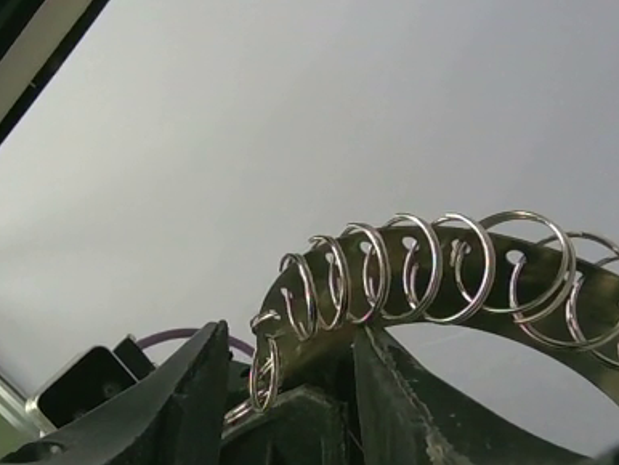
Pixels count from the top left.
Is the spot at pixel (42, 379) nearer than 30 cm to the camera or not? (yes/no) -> No
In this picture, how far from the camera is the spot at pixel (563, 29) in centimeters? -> 72.5 cm
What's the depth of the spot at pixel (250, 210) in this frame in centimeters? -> 78.3 cm
